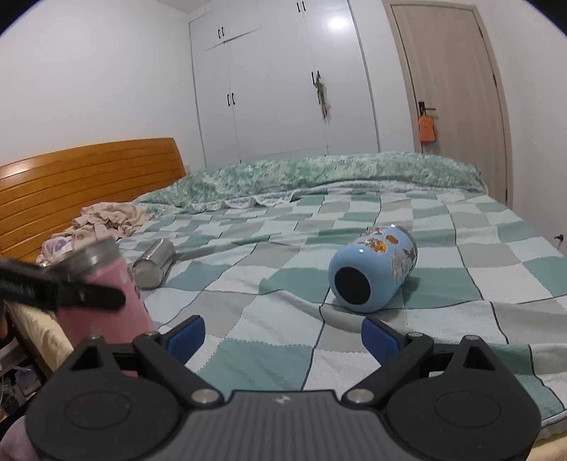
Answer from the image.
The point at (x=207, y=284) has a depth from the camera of 42 cm.
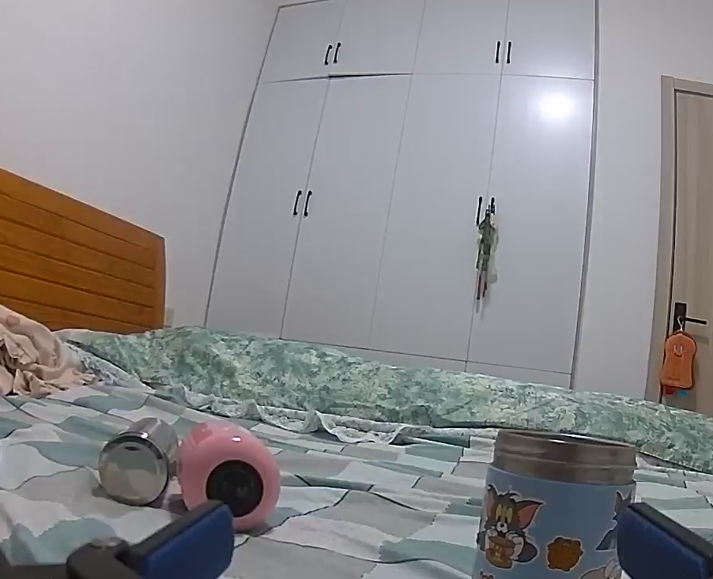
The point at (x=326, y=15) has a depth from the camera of 295 cm.
